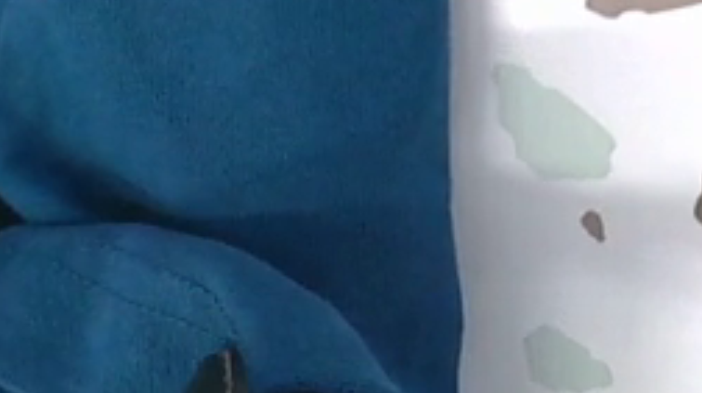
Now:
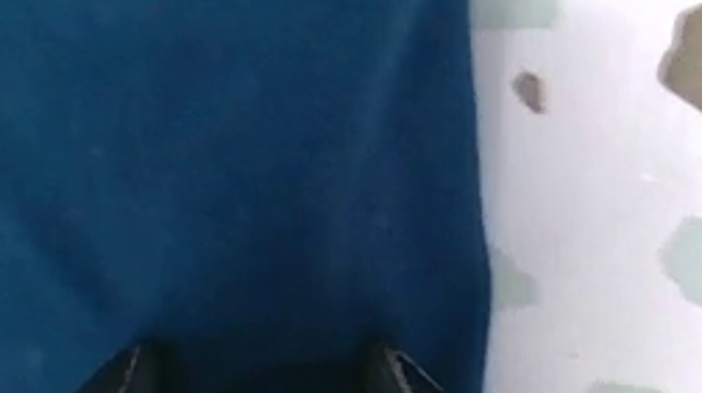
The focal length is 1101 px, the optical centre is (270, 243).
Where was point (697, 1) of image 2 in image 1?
out of view
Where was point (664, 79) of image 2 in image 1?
[700, 216]
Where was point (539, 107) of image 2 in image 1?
[601, 236]
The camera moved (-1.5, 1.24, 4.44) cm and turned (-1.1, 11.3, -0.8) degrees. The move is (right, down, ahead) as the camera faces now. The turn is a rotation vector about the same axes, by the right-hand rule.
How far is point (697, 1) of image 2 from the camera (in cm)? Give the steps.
Same point in image 1: out of view, so can't triangulate
Estimated depth ≈ 12.2 cm
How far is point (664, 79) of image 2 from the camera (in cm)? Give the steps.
Same point in image 1: (700, 216)
Lens distortion: small
With the camera's turn undone = (700, 216) rotated by (1.1, -11.3, 0.8) degrees = (465, 201)
Shift in x = 465 - 664 = -199 px
Pixels from centre = 465 - 270 = 195 px
Depth = (focal length · move right - pixels from centre · move ahead) / shift = (1101 · (-1.5) - 195 · 4.44) / (-199) = (-1651.5 - 865.8) / (-199) = -2517.3 / (-199) = 12.6 cm
